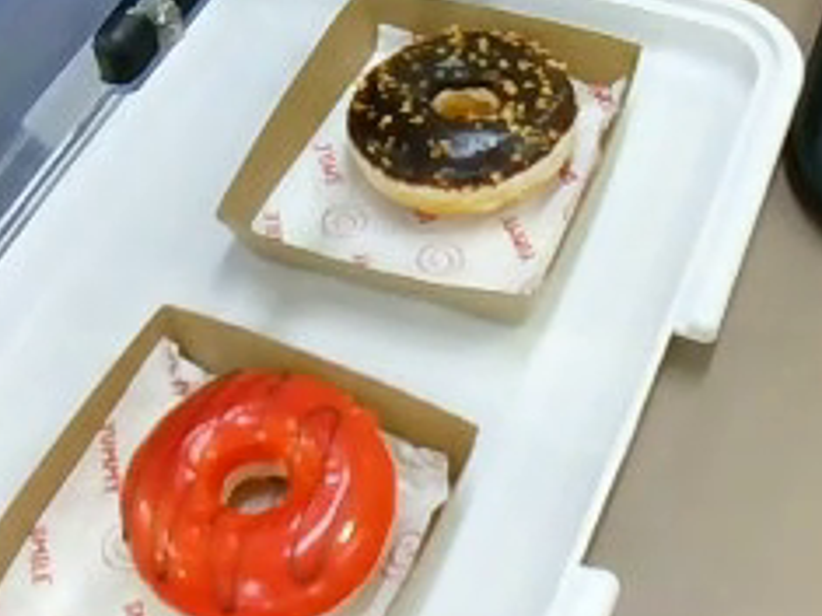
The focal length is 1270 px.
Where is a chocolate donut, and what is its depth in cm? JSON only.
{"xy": [456, 120], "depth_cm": 50.5}
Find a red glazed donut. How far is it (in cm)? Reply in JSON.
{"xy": [232, 565], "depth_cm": 38.7}
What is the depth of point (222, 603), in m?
0.385
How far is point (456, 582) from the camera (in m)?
0.414
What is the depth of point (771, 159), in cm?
49.0
